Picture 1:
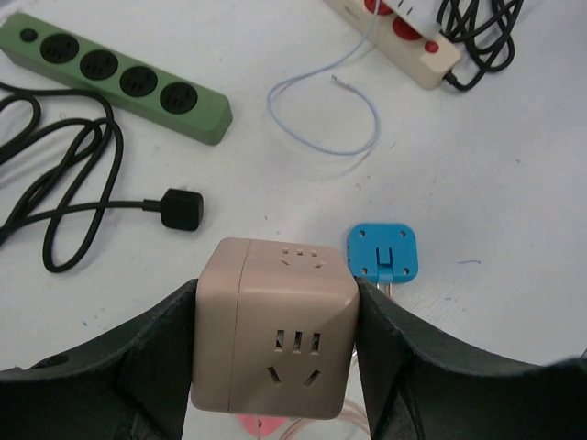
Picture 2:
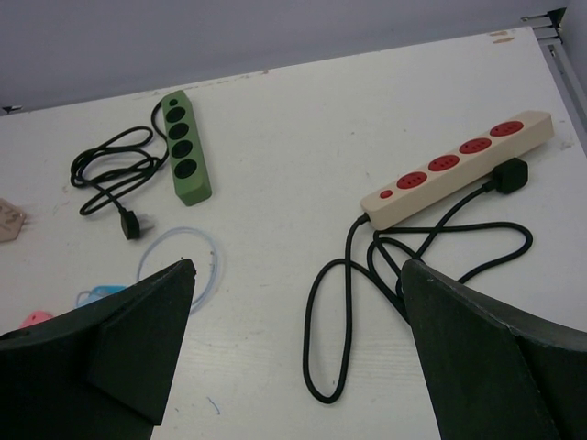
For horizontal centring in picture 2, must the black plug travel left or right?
Left.
